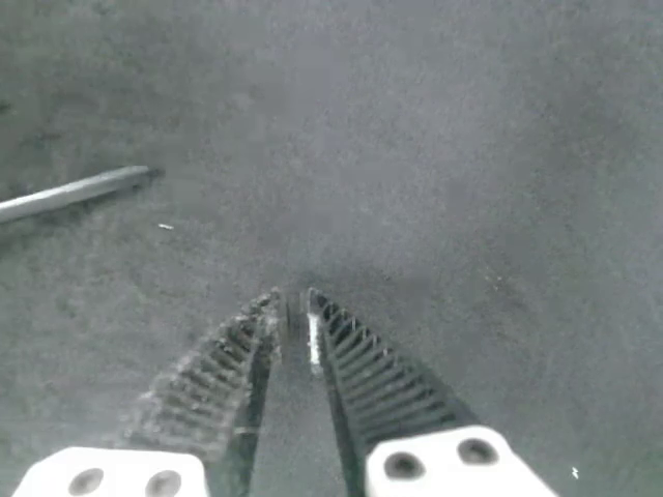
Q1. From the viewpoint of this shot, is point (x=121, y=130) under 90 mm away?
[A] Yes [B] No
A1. B

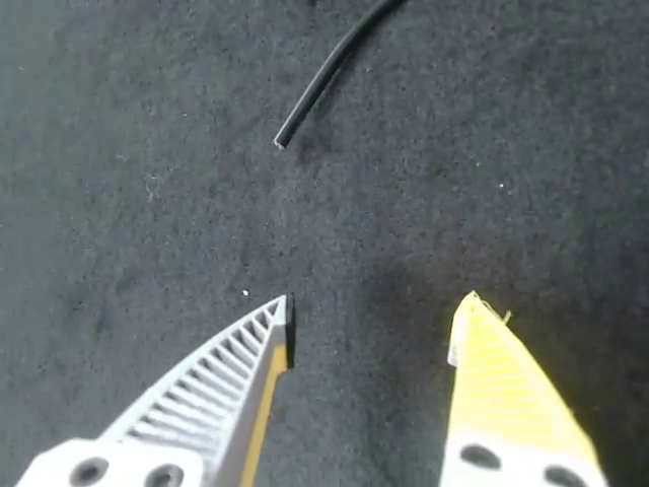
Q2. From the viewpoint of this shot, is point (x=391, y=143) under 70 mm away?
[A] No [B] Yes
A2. A

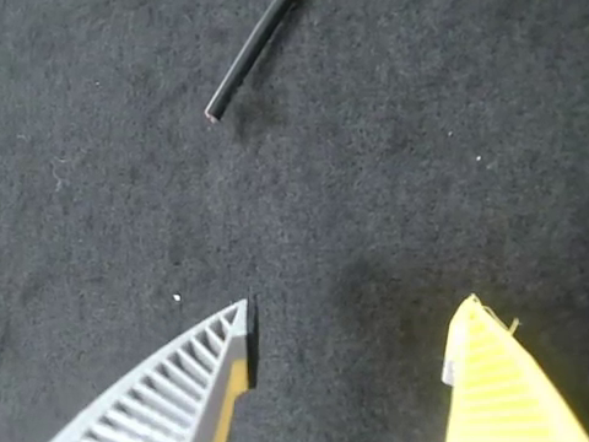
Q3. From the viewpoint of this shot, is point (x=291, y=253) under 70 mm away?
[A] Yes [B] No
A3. B

